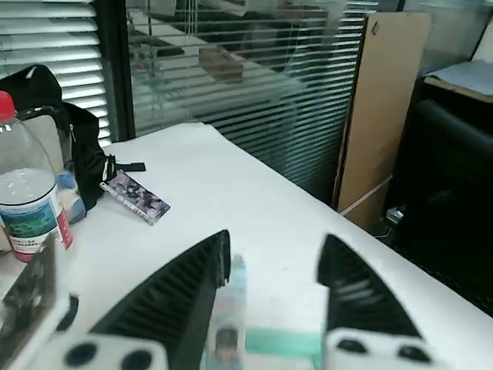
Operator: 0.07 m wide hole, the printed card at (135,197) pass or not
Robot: Yes
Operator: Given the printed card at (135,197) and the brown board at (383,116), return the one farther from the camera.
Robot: The brown board
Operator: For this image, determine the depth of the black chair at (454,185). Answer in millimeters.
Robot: About 531 mm
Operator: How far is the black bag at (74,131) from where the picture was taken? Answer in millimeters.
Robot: About 448 mm
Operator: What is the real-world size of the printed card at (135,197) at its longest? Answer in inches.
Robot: About 3.6 in
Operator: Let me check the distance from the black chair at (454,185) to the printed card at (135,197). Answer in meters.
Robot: About 0.483 m
